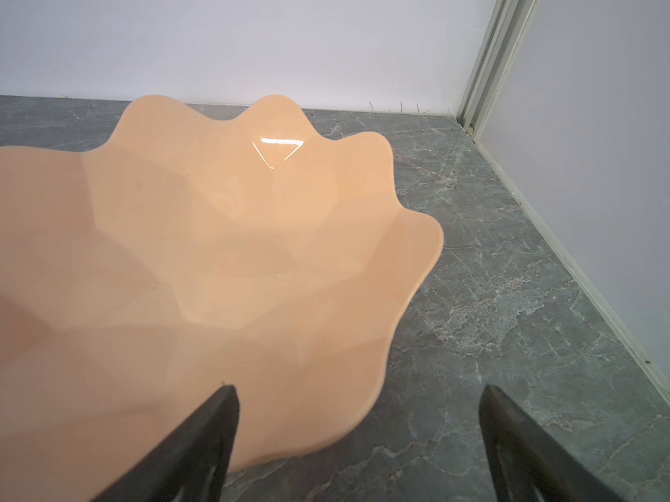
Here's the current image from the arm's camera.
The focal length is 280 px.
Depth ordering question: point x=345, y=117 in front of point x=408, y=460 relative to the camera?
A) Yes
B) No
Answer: B) No
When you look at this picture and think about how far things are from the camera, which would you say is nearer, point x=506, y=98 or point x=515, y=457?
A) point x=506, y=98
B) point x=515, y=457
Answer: B) point x=515, y=457
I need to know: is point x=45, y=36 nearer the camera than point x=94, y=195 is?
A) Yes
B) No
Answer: B) No
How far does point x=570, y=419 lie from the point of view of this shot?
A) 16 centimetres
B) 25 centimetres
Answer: A) 16 centimetres
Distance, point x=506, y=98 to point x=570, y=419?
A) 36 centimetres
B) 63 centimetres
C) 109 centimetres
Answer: A) 36 centimetres
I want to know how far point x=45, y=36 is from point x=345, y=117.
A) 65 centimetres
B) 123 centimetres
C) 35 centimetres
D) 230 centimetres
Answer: C) 35 centimetres
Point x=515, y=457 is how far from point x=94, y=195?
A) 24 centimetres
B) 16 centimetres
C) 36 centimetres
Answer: A) 24 centimetres
